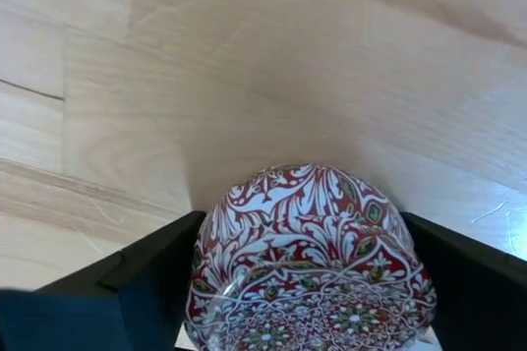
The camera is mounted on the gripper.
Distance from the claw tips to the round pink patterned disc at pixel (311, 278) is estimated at 3.7 centimeters.
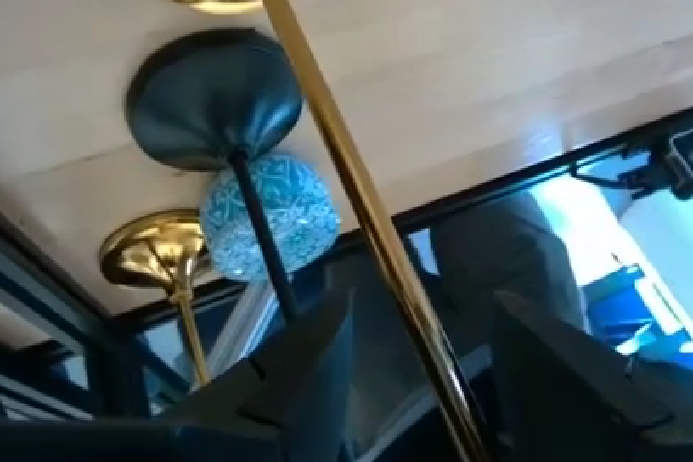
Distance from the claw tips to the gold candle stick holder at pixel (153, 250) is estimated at 19.6 centimeters.
